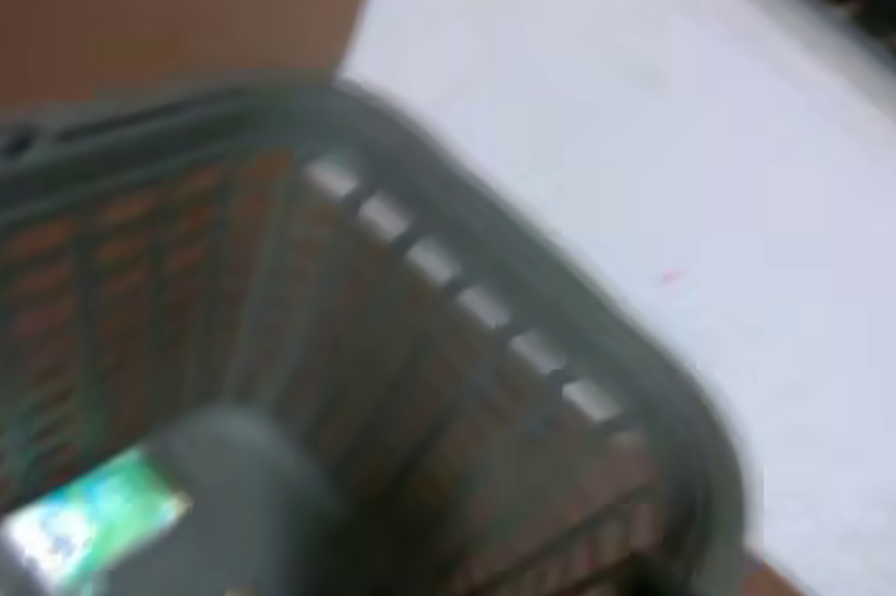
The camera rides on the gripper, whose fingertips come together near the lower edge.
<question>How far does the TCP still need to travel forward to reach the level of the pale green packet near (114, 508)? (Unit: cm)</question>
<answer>25.0</answer>
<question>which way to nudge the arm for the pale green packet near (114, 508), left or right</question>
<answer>left</answer>
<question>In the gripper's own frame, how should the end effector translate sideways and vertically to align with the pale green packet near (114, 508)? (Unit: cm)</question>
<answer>left: 23.1, down: 19.4</answer>
